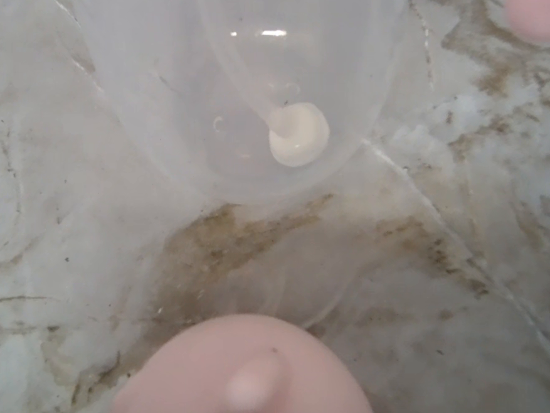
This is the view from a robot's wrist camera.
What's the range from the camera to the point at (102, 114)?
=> ~5.9 in
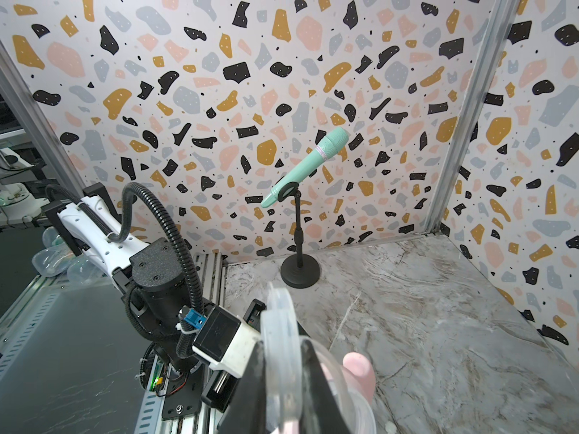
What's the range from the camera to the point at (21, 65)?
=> ~18.1 in
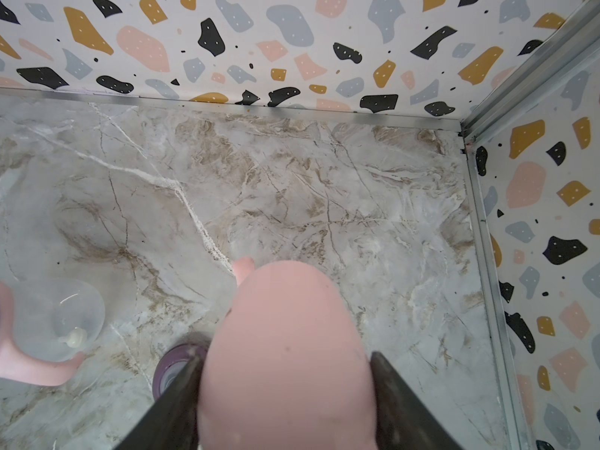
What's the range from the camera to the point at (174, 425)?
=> ~2.7 in
